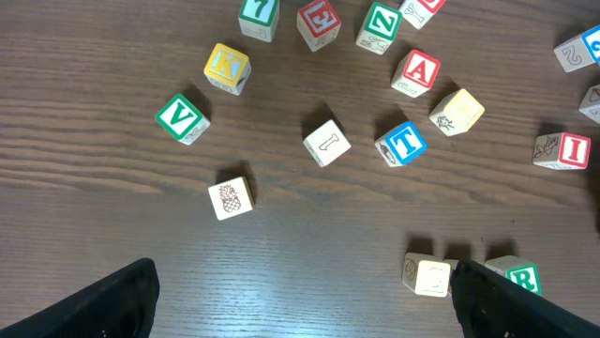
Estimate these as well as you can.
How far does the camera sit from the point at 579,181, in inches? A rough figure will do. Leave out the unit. 13
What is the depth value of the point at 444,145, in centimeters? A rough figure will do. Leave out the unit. 31
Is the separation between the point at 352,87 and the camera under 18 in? yes
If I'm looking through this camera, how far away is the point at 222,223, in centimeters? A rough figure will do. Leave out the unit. 29
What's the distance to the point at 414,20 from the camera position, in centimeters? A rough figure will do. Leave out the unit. 30
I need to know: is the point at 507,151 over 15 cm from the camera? yes
